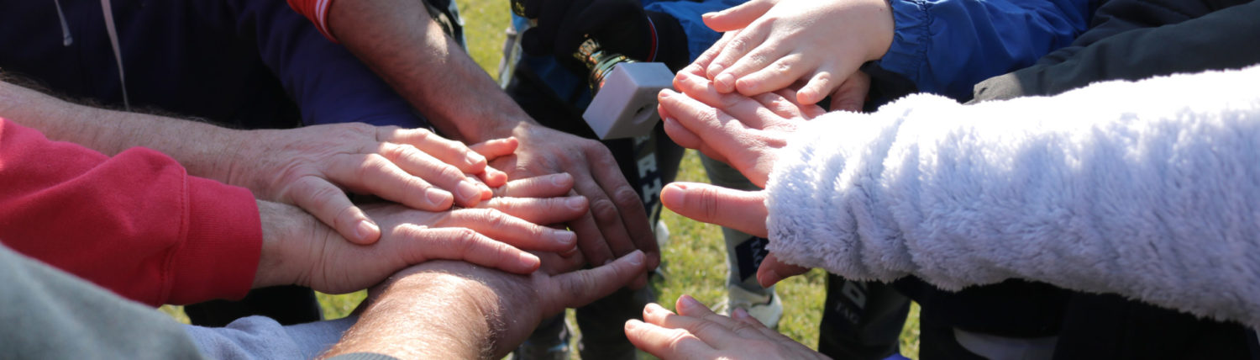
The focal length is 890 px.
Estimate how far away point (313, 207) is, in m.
0.63
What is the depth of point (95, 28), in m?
0.72
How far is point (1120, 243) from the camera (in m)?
0.41
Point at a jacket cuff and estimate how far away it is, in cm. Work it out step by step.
Location: (216, 244)
Edges: (202, 301), (231, 186)
Span in pixels = sqrt((231 - 202)^2 + (301 - 186)^2) = 119 px
Real span: about 7.4 cm
Depth = focal length * real span / span in pixels = 890 * 7.4 / 119 = 55.3 cm
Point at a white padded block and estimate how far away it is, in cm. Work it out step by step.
Location: (627, 100)
Edges: (596, 134), (663, 65)
Span in pixels = sqrt((663 - 596)^2 + (134 - 65)^2) = 96 px
Real span: about 7.0 cm
Depth = focal length * real span / span in pixels = 890 * 7.0 / 96 = 64.9 cm
